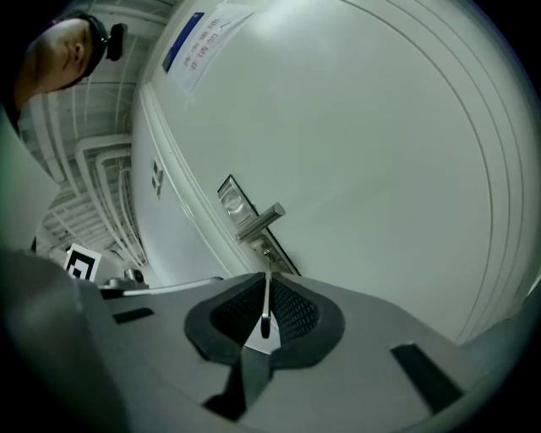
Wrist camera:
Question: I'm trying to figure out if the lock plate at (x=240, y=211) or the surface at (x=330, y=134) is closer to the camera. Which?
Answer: The surface at (x=330, y=134), by the look of it.

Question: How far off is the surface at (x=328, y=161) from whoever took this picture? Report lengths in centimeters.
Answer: 18.1 centimeters.

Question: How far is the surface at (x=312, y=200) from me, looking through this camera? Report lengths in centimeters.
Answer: Around 21.4 centimeters.

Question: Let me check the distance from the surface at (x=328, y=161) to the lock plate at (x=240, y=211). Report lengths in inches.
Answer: 8.2 inches

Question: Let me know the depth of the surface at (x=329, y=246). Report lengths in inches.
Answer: I'd say 8.8 inches.

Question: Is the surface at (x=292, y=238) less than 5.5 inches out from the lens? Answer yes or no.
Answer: No.

